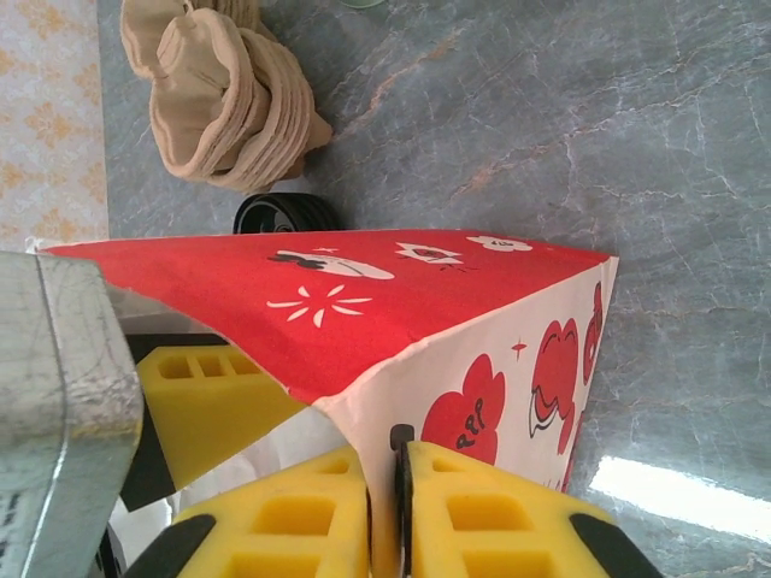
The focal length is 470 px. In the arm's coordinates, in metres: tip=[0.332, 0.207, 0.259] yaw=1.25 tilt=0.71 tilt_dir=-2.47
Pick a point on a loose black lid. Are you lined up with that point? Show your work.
Loose black lid: pixel (283, 214)
Where the gripper would land if lowered vertically: (475, 408)
Offset right in the picture ≈ -0.230 m
Offset up in the picture ≈ 0.066 m
Picture right, in the arm's axes = (cos(yaw), sin(yaw)) = (cos(1.25), sin(1.25)) = (0.315, 0.949)
Picture up, in the arm's axes = (-sin(yaw), cos(yaw)) = (-0.949, 0.315)
Move = offset right · picture right + offset up · picture up = -0.230 · (0.315, 0.949) + 0.066 · (-0.949, 0.315) = (-0.135, -0.197) m
Goal = tip + move = (0.332, 0.207) + (-0.135, -0.197) = (0.197, 0.010) m
Distance to move = √((-0.135)² + (-0.197)²) = 0.239 m
Lined up (within 0.02 m)? 0.239 ≥ 0.02, so no
